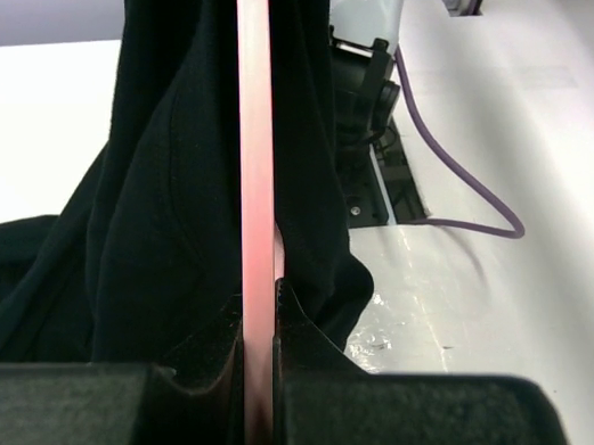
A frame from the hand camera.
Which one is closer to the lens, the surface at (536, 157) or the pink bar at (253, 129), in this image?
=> the pink bar at (253, 129)
